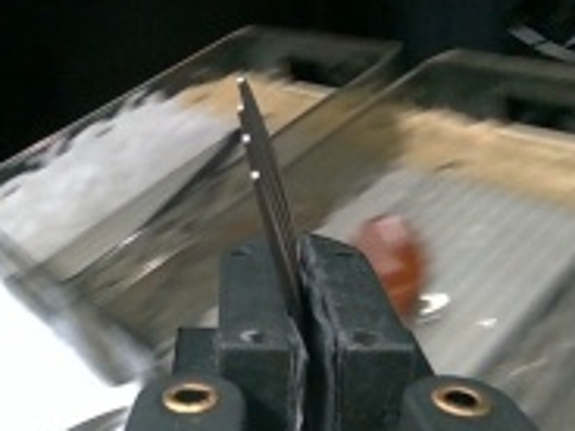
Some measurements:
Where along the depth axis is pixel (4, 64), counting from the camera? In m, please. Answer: Maybe 1.027 m.
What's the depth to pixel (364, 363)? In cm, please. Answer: 7.2 cm, roughly.
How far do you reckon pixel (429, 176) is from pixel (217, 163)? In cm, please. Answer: About 16.3 cm, straight-line.
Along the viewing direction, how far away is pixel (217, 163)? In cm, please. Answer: Depth: 52.0 cm.
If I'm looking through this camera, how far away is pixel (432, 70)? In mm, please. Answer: It's about 415 mm away.
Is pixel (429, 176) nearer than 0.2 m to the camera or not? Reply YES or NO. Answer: NO.
